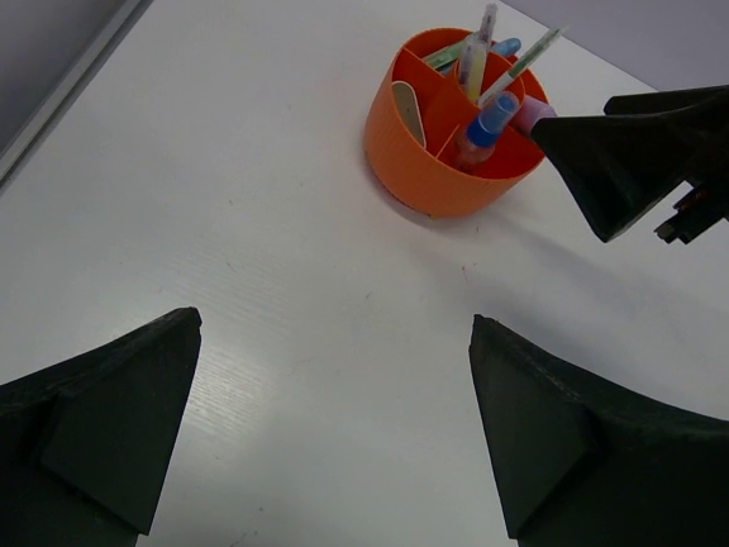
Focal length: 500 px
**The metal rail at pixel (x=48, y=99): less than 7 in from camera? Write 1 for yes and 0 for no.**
0

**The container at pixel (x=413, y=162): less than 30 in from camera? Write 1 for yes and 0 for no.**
1

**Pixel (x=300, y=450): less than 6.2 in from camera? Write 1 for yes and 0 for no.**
0

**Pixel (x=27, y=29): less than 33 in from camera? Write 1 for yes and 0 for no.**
1

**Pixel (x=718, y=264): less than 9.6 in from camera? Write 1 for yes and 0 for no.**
0

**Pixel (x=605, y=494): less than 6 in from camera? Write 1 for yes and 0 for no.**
1

